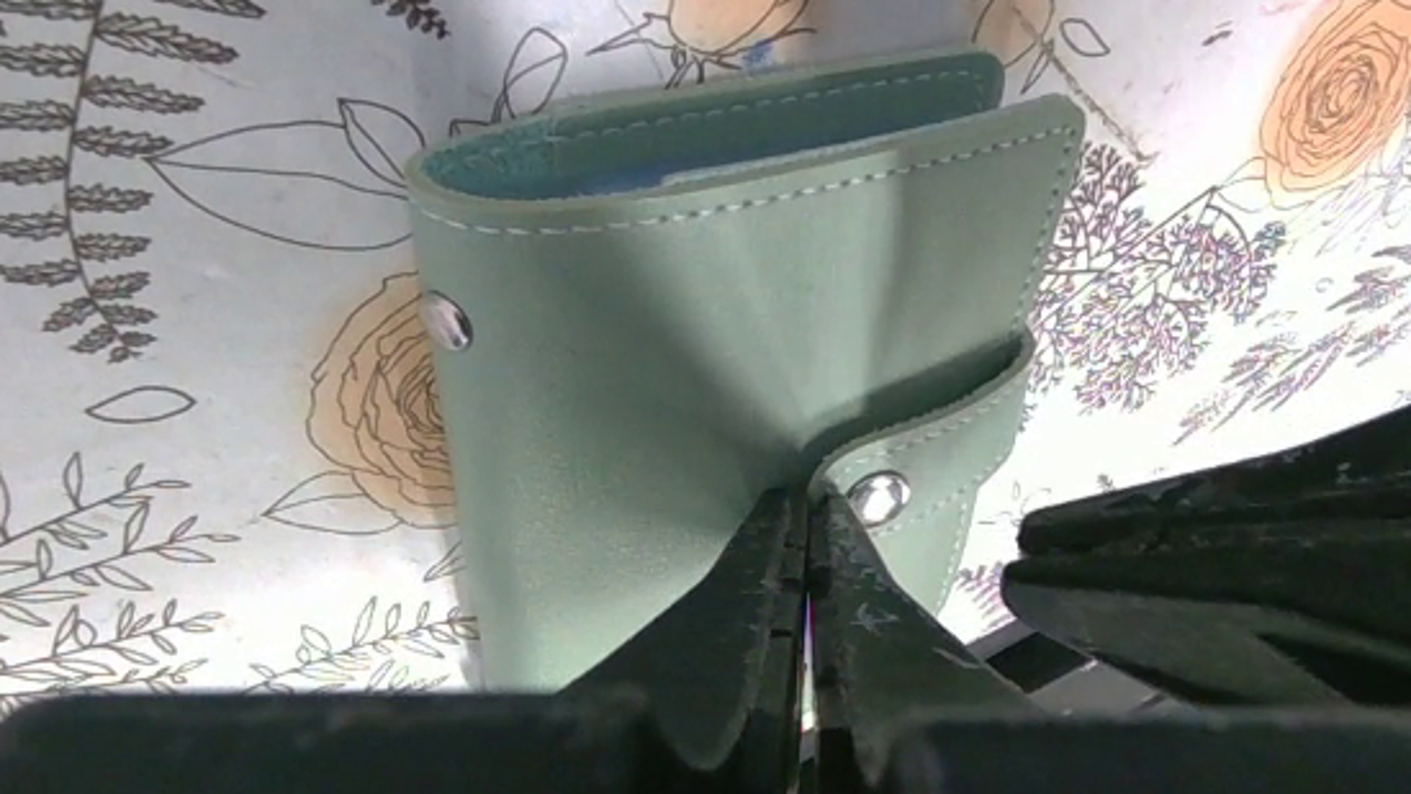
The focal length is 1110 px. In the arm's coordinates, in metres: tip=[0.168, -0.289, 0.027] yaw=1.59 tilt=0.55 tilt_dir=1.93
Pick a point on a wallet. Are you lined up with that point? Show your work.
Wallet: pixel (736, 253)
Spot straight below the gripper: (744, 434)
Gap right in the picture: about -0.008 m
Gap up in the picture: about 0.045 m
Picture right, in the arm's axes = (cos(yaw), sin(yaw)) = (cos(1.59), sin(1.59)) = (-0.019, 1.000)
Picture up, in the arm's axes = (-sin(yaw), cos(yaw)) = (-1.000, -0.019)
Move = gap right * picture right + gap up * picture up = -0.008 * (-0.019, 1.000) + 0.045 * (-1.000, -0.019) = (-0.045, -0.009) m
Target = tip + move = (0.168, -0.289) + (-0.045, -0.009) = (0.123, -0.298) m
Distance to move = sqrt((-0.045)^2 + (-0.009)^2) = 0.046 m
Lined up (within 0.02 m)? 0.046 >= 0.02, so no
